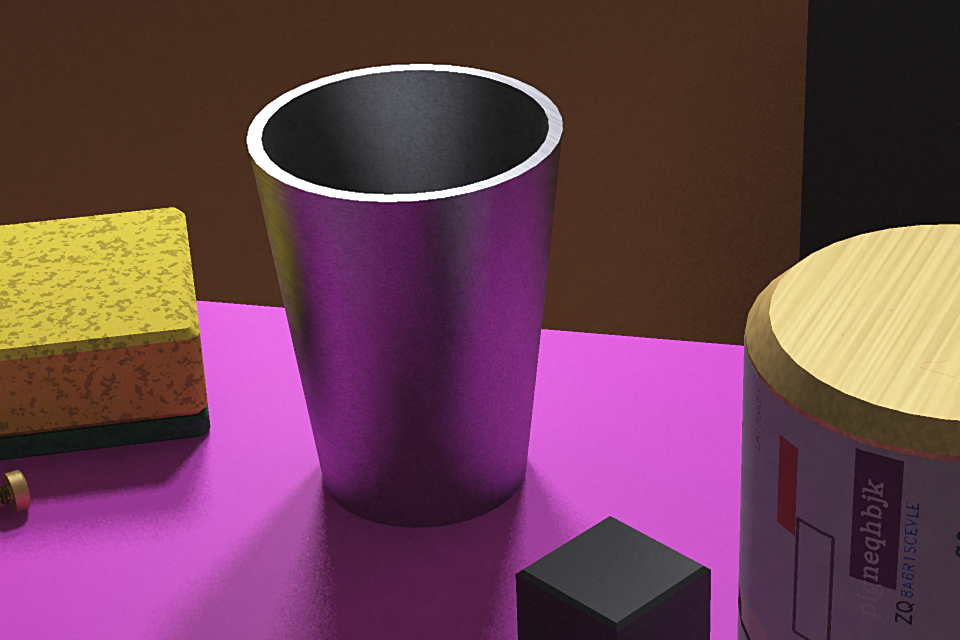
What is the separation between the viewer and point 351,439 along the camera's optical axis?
532mm

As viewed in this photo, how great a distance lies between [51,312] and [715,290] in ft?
4.518

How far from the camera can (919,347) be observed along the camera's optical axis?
390mm

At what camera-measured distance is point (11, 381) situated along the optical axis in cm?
56.1

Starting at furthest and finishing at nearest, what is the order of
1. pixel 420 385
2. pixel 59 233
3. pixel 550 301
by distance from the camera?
pixel 550 301
pixel 59 233
pixel 420 385

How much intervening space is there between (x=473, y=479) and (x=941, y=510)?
0.179 m

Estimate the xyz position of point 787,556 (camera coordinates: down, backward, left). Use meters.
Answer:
(0.040, -0.399, -0.052)

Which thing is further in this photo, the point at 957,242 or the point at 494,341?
the point at 494,341

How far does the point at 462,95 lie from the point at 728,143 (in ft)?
5.333

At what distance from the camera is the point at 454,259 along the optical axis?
0.499 meters

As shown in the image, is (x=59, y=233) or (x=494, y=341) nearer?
(x=494, y=341)

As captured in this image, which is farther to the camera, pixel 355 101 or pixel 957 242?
pixel 355 101

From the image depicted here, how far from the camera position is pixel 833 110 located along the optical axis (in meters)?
1.593

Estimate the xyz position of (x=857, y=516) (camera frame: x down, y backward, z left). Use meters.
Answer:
(0.032, -0.383, -0.061)

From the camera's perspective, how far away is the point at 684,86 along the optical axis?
2.261 meters

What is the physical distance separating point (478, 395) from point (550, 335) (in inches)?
3.68

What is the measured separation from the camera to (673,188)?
2.077 meters

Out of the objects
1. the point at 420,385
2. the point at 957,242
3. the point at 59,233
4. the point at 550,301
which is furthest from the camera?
the point at 550,301

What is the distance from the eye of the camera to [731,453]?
564mm

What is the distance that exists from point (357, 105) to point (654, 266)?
142.1cm

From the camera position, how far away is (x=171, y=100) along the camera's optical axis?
7.466 feet

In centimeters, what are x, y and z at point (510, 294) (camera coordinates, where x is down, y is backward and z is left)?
(-0.6, -51.4, -0.7)

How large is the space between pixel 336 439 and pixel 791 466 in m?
0.168
